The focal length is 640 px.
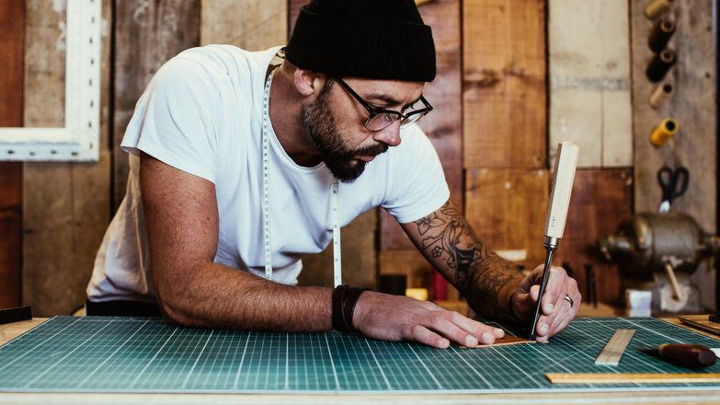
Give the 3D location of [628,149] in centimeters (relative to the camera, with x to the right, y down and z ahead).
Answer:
(135, -27, 321)

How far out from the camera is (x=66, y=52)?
116 inches

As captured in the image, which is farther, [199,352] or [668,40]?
[668,40]

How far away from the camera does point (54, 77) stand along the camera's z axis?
2.95 meters

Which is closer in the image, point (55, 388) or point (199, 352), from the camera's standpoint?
point (55, 388)

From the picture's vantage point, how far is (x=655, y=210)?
3.24 meters

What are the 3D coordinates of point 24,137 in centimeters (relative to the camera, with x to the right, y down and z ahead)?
(-152, -29, 291)

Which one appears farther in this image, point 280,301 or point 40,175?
point 40,175

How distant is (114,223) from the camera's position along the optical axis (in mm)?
2159

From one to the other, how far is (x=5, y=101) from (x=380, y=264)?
6.24ft

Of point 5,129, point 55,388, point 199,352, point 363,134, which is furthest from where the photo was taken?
point 5,129

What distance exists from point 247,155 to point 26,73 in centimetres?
168

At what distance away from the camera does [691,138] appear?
323 centimetres

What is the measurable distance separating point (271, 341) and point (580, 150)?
2.23m

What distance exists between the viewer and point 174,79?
1719 mm

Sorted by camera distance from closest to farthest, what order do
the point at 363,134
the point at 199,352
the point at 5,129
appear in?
the point at 199,352 → the point at 363,134 → the point at 5,129

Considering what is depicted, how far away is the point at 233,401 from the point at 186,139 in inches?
32.9

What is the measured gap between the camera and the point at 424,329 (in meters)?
1.43

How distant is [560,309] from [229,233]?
0.99m

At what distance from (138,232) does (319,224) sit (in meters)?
0.59

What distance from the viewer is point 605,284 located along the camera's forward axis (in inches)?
127

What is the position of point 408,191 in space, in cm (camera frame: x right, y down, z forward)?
(16, -4, 216)

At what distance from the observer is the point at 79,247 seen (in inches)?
119
